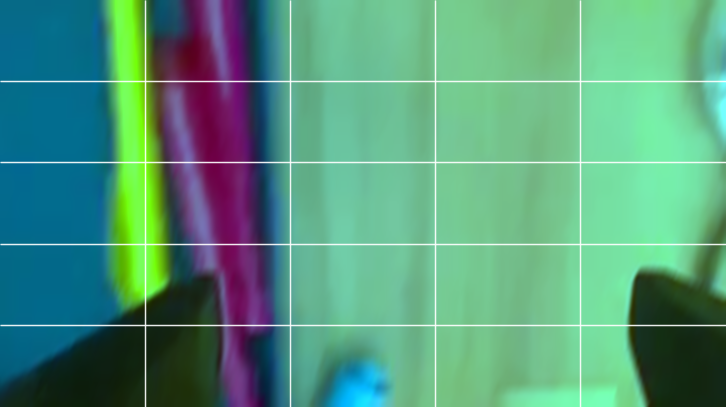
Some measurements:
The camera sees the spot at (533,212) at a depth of 27 cm.
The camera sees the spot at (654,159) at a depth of 27 cm.
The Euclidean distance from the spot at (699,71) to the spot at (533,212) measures 7 cm.
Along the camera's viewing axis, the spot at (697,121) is 26 cm out.
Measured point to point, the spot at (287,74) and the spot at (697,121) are 13 cm apart.
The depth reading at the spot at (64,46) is 25 cm.
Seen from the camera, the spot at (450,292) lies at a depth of 27 cm.
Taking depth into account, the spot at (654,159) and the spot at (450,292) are 8 cm apart.
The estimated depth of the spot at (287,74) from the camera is 25 cm.
